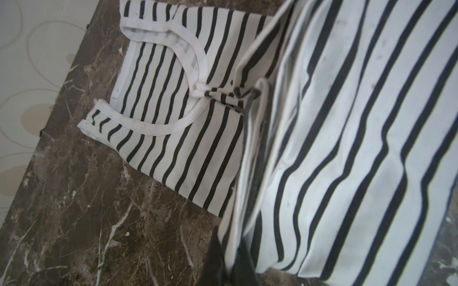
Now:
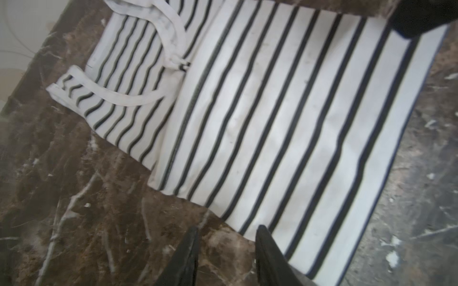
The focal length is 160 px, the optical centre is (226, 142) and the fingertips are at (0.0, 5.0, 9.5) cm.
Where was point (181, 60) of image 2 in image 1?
[206, 87]
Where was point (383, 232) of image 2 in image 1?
[441, 254]
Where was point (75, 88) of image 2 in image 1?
[104, 122]
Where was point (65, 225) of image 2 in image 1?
[110, 253]
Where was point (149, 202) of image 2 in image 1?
[188, 229]
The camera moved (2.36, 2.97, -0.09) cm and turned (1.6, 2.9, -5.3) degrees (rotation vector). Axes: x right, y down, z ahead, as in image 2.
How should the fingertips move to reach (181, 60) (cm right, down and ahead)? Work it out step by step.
In image 1: (206, 87)
Lens distortion: small
Corrected for the turn = (206, 87) rotated by (-1.6, -2.9, 5.3) degrees = (203, 90)
Parallax in y = 90 - 60 = 30 px
Pixels from centre = 90 - 142 = -52 px
Depth = (focal length * move down - pixels from centre * move ahead) / parallax = (160 * 2.97 - (-52) * (-0.09)) / 30 = (475.2 - 4.68) / 30 = 470.52 / 30 = 15.7 cm
Right of the camera ≈ -4.4 cm
Down from the camera ≈ -7.5 cm
Offset = (right, down, depth) - fingertips = (-4.4, -7.5, 15.7) - (0.0, 5.0, 9.5) = (-4.4, -12.5, 6.2) cm
Would closing now pinch that exact spot? no
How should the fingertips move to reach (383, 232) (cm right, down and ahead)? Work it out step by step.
In image 1: (441, 254)
Lens distortion: small
Corrected for the turn = (441, 254) rotated by (-1.6, -2.9, 5.3) degrees = (413, 272)
Parallax in y = 272 - 232 = 40 px
Pixels from centre = 272 - 142 = 130 px
Depth = (focal length * move down - pixels from centre * move ahead) / parallax = (160 * 2.97 - 130 * (-0.09)) / 40 = (475.2 - (-11.7)) / 40 = 486.9 / 40 = 12.2 cm
Right of the camera ≈ 12.0 cm
Down from the camera ≈ 6.4 cm
Offset = (right, down, depth) - fingertips = (12.0, 6.4, 12.2) - (0.0, 5.0, 9.5) = (12.0, 1.4, 2.7) cm
Would closing now pinch that exact spot? no
